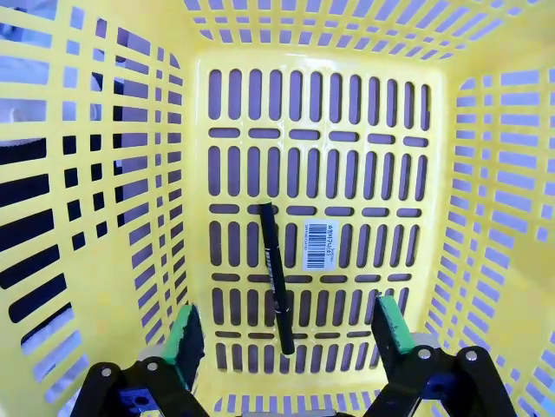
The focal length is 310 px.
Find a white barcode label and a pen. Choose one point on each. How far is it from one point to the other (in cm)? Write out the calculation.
White barcode label: at (317, 247), depth ≈ 22.8 cm
Pen: at (275, 276), depth ≈ 22.1 cm
Difference in the image plane ≈ 3.7 cm
Depth difference = 22.8 - 22.1 = 0.7 cm
Total distance = √(difference in the image plane² + depth difference²) = √(3.7² + 0.7²) = 3.8 cm
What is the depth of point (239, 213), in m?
0.22
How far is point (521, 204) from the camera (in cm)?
14.0
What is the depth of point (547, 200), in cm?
11.9
